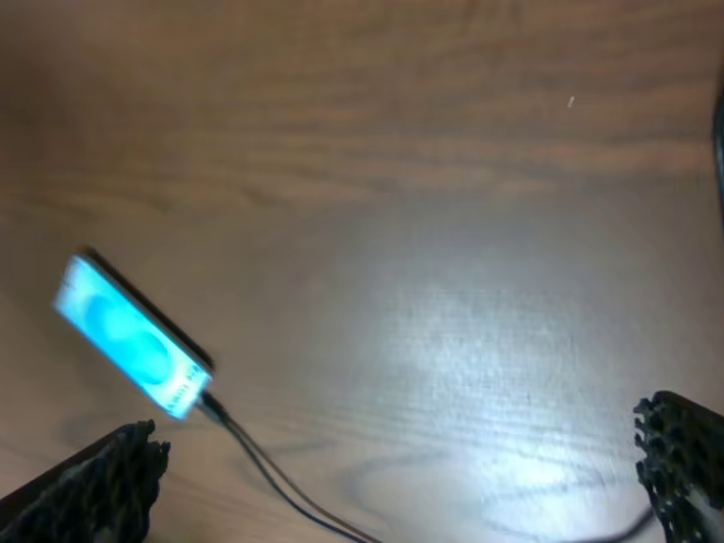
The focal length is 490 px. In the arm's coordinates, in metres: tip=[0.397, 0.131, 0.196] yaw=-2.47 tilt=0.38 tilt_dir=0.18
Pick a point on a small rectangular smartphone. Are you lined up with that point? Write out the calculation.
Small rectangular smartphone: at (101, 303)
Going straight down, the gripper lands at: (500, 248)
Gap right in the image ≈ -0.312 m
Gap up in the image ≈ -0.070 m
Image right, in the arm's axes = (cos(yaw), sin(yaw)) = (cos(-2.47), sin(-2.47)) = (-0.783, -0.622)
Image up, in the arm's axes = (-sin(yaw), cos(yaw)) = (0.622, -0.783)
Move = gap right * image right + gap up * image up = -0.312 * (-0.783, -0.622) + (-0.070) * (0.622, -0.783) = (0.201, 0.249) m
Target = tip + move = (0.397, 0.131) + (0.201, 0.249) = (0.598, 0.380) m
Length of the move = sqrt(0.201^2 + 0.249^2) = 0.320 m
Lined up (within 0.02 m)? 0.320 >= 0.02, so no
